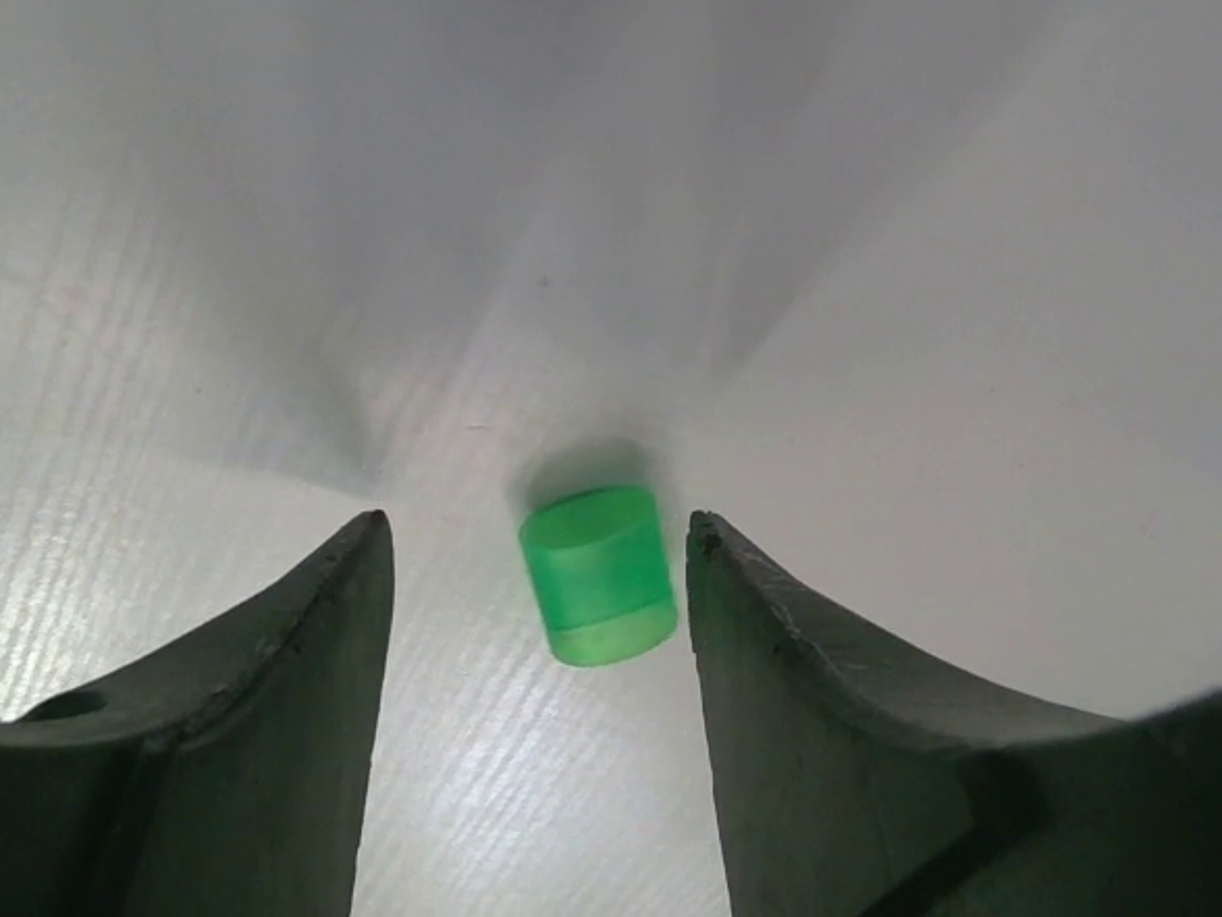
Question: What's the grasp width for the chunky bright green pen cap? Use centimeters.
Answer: 2.4 cm

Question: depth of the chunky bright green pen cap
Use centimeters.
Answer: 15.9 cm

